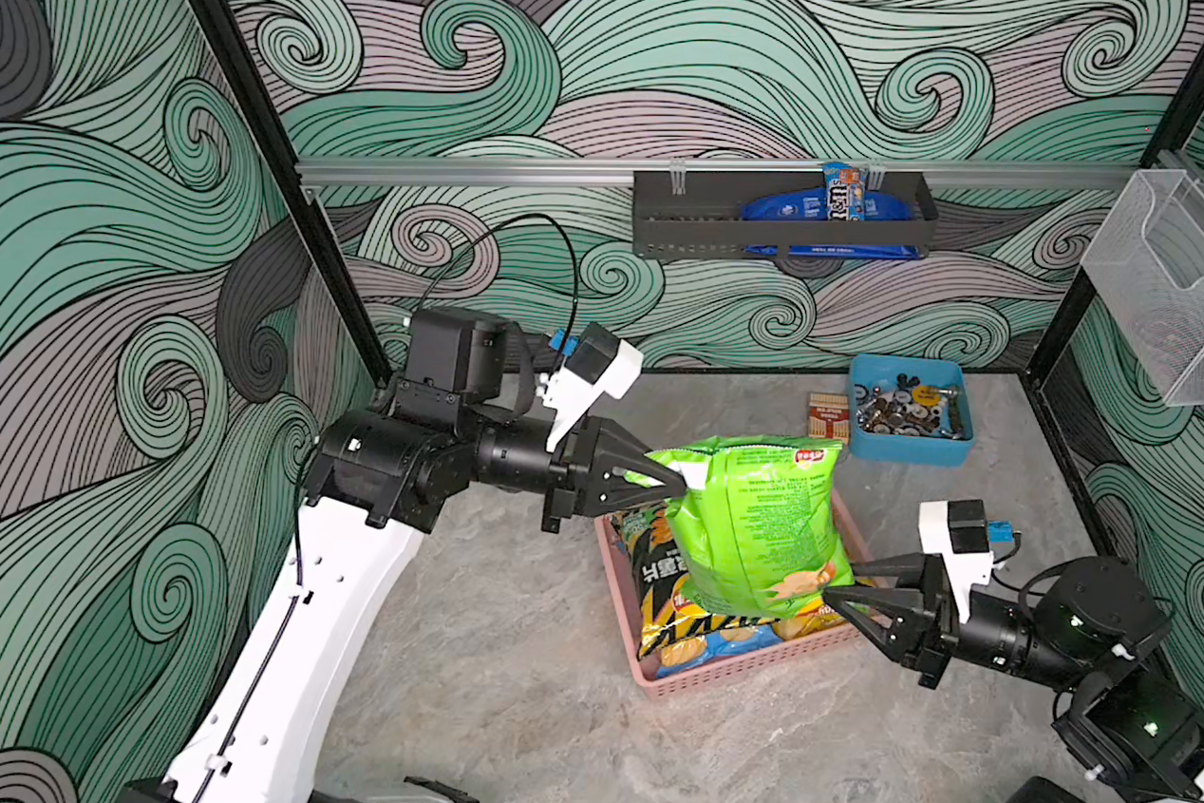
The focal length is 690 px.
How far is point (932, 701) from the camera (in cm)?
86.7
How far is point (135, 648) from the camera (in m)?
0.712
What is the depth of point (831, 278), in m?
1.142
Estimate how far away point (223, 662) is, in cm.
85.1
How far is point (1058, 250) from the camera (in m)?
1.094
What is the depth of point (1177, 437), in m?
0.938
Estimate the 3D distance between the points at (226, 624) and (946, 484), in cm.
102.4
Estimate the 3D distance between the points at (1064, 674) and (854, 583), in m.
0.165
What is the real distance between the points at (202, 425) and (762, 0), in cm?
83.3
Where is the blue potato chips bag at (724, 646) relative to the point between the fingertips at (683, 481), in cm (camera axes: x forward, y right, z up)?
32.7, 5.4, -23.3
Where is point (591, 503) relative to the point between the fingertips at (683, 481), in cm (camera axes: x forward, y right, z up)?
-1.2, -7.0, -1.6
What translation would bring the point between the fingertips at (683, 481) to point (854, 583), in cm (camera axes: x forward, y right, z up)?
3.8, 14.3, -8.8
